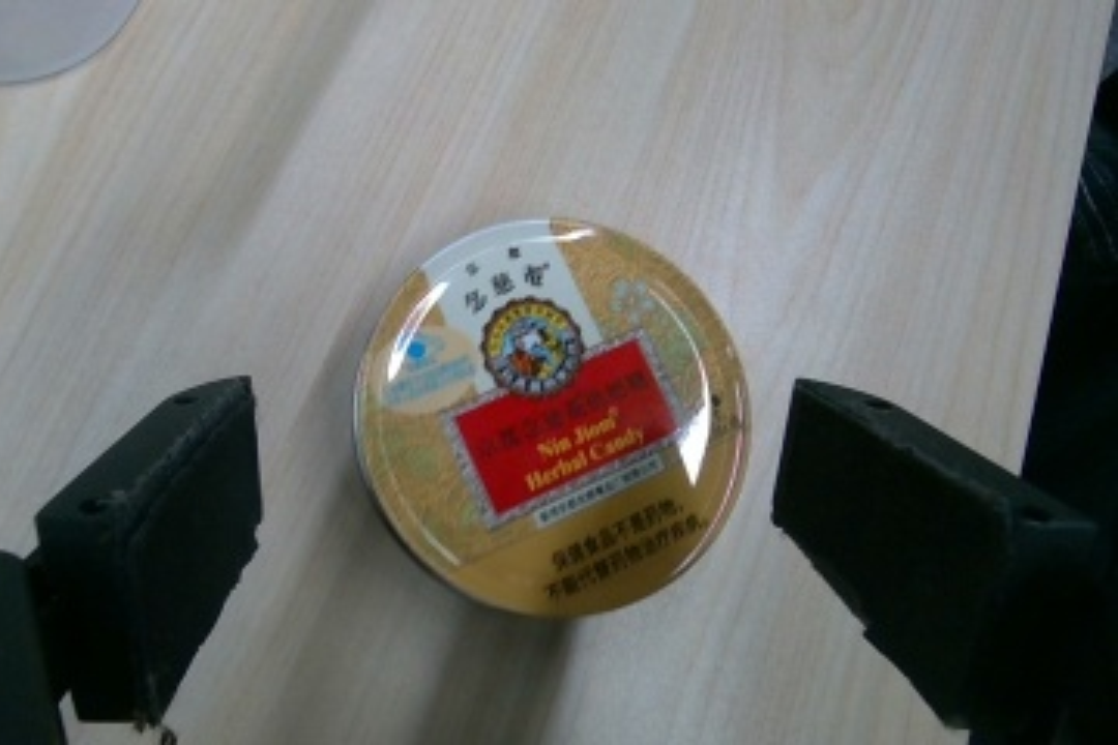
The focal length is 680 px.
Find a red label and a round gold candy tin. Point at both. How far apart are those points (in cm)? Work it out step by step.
Red label: at (538, 442), depth ≈ 11.6 cm
Round gold candy tin: at (554, 389), depth ≈ 11.8 cm
Difference across the image ≈ 0.9 cm
Depth difference = 11.8 − 11.6 = 0.2 cm
Distance = √(difference across the image² + depth difference²) = √(0.9² + 0.2²) = 0.9 cm
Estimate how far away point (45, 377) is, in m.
0.132
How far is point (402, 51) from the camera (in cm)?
15.4
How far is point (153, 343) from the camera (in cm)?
13.6
